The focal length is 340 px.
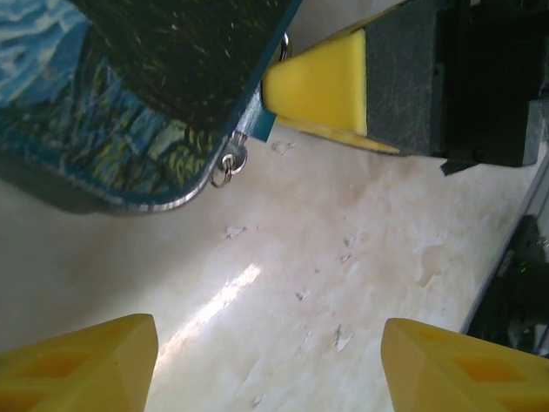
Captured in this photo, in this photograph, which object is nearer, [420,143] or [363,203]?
[420,143]

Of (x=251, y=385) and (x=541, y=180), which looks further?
(x=541, y=180)

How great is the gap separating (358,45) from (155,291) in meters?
0.12

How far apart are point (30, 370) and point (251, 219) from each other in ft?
0.36

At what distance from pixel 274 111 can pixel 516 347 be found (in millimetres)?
362

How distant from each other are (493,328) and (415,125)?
27.3cm

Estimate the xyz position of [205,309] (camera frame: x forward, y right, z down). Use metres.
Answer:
(0.147, -0.030, 0.045)

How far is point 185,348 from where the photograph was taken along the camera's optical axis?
0.14 meters

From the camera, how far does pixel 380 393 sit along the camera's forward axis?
217 millimetres

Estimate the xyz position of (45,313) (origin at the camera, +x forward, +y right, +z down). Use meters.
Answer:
(0.112, -0.077, 0.036)

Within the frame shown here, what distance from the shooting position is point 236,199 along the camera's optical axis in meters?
0.16

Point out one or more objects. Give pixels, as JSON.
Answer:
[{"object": "box", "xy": [126, 84]}]

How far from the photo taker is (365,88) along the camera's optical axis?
119 mm

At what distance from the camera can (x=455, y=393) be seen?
6.1 centimetres

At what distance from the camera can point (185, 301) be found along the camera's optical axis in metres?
0.14

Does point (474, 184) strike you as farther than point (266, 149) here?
Yes

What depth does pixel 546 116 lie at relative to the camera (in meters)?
0.12

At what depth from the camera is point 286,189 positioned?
0.590 ft
